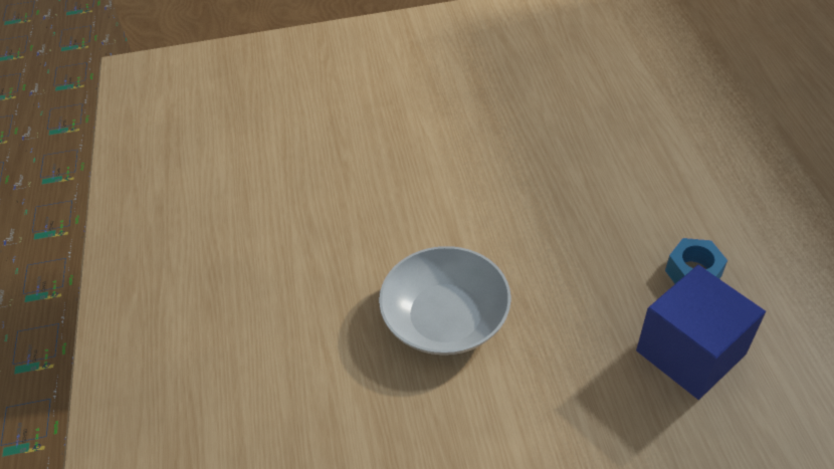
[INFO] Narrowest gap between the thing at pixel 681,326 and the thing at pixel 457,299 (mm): 80 mm
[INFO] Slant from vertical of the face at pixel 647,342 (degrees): 0°
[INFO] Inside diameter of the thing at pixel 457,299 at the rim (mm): 80 mm
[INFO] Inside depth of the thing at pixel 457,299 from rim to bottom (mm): 17 mm
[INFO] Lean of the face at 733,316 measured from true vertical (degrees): 90°
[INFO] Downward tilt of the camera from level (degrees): 49°
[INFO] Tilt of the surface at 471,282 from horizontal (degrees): 32°
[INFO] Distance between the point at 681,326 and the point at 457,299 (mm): 145 mm
